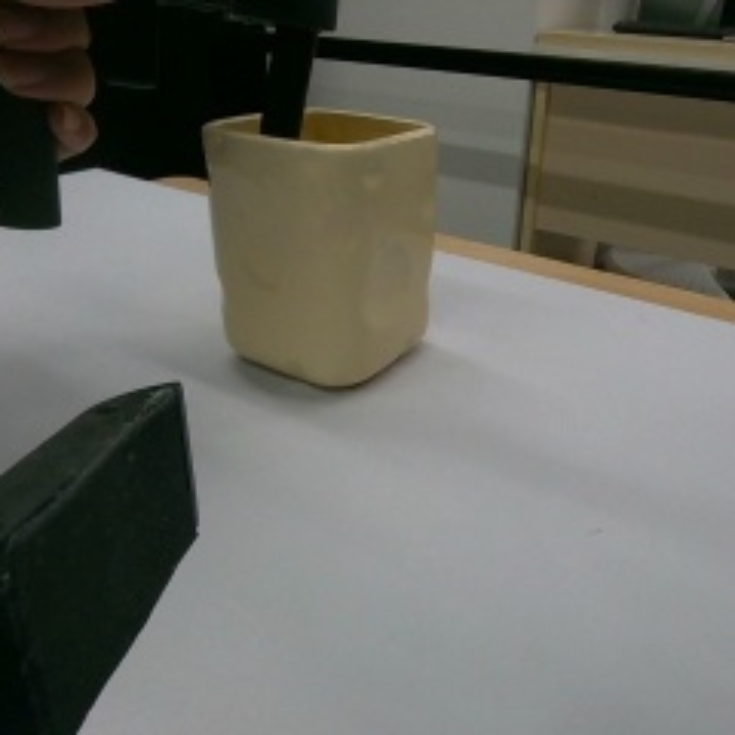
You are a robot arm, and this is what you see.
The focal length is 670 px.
Prompt: With image x growing to the right, if the target is the black handle located at x=16, y=142 and the gripper is at the cup located at x=323, y=197, is the error (target x minus gripper x) negative or positive?
Response: negative

Prompt: If a tape measure were stretched from the cup located at x=323, y=197 to the black handle located at x=16, y=142, which way would it unroll in the image, right or left?
Response: left

